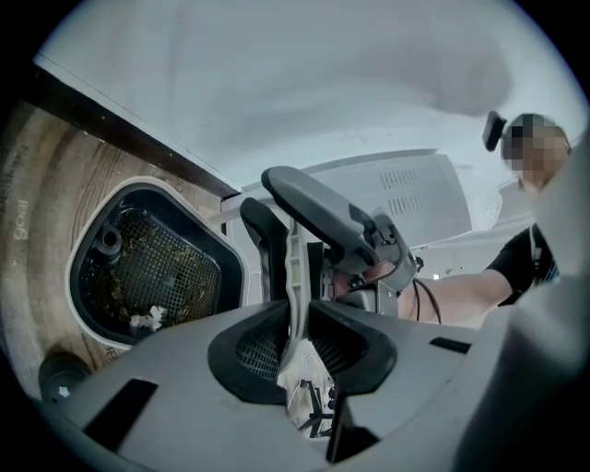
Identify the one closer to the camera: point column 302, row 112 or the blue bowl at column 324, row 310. no blue bowl in this image
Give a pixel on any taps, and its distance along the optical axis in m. can't see any taps
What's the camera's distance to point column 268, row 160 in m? 0.346
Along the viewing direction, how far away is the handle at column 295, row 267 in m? 0.108
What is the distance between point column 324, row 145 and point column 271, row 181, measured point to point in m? 0.310
